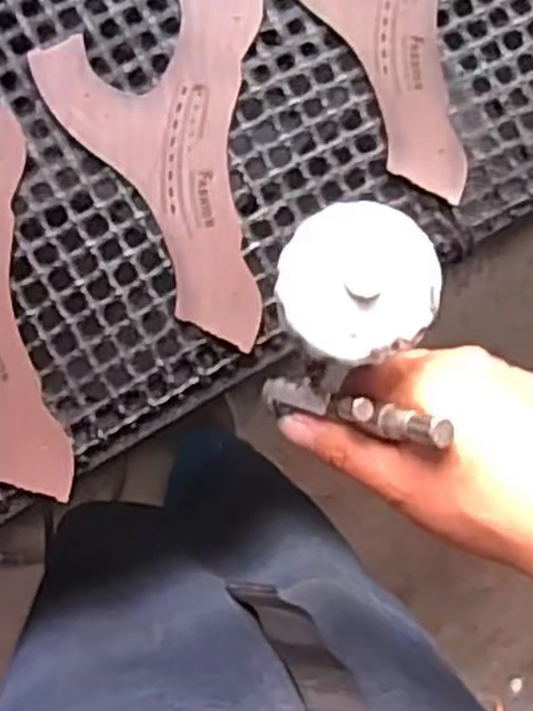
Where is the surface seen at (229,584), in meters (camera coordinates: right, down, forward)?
(-0.025, 0.147, 0.568)

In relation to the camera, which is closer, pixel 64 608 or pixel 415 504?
pixel 415 504

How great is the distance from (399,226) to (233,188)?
0.620 feet

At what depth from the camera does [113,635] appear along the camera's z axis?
0.526 metres

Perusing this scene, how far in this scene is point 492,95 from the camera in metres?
0.572

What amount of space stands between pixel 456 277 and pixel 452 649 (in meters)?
0.554

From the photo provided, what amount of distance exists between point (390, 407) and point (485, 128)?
0.869 feet

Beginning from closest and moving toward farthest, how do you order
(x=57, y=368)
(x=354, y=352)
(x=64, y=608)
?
(x=354, y=352) < (x=57, y=368) < (x=64, y=608)

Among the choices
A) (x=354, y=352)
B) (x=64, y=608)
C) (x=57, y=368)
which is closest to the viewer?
(x=354, y=352)

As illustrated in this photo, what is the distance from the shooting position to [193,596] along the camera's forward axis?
1.850ft

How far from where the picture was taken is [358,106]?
55.6cm

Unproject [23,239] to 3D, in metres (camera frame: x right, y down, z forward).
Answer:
(-0.147, -0.070, 0.520)

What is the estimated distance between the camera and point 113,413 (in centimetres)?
52.1

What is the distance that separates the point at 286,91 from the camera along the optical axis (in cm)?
55.1

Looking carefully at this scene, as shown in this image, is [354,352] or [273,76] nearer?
[354,352]

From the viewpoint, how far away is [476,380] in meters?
0.391

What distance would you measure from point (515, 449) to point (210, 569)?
303 mm

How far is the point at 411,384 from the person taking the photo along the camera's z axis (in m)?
0.384

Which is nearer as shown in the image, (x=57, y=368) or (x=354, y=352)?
(x=354, y=352)

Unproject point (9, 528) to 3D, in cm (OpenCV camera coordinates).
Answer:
(-35.9, 24.1, 121.2)

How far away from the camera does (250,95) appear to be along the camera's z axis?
0.546 meters

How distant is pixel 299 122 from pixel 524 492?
0.937 ft

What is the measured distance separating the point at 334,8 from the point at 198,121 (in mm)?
114
